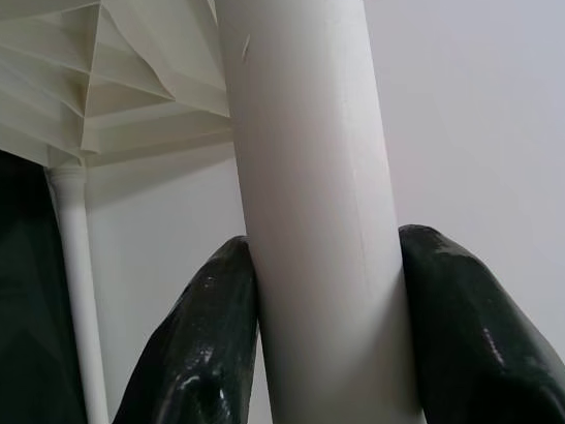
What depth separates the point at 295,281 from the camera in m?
0.076

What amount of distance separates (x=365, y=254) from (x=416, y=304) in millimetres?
13

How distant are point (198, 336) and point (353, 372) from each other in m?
0.029

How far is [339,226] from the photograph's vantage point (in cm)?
7.5

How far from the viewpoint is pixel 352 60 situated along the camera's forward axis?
0.256 feet

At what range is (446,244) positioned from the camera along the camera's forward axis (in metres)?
0.079

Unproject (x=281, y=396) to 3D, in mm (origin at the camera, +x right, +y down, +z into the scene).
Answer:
(0, 36, 82)

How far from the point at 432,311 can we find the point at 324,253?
0.067ft

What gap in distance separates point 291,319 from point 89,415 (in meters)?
0.548

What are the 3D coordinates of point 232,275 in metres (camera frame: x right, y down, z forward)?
(-0.009, 0.012, 0.077)

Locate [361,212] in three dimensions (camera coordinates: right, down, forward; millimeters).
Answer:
(14, 0, 76)

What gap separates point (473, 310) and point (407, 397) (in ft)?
0.078

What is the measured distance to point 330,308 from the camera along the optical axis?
2.89 inches

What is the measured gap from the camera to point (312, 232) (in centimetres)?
7.5

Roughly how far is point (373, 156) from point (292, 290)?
29mm

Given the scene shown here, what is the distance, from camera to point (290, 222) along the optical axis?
7.6cm

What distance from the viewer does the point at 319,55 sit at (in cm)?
7.6

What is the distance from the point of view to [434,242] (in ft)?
0.261
